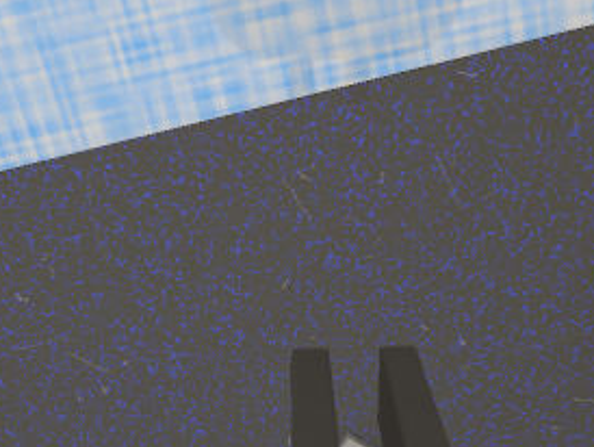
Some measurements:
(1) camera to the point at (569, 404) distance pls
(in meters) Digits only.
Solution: 0.243
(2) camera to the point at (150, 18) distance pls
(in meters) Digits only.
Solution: 0.197
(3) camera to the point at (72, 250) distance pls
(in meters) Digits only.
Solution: 0.220
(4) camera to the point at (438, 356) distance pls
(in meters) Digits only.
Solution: 0.236
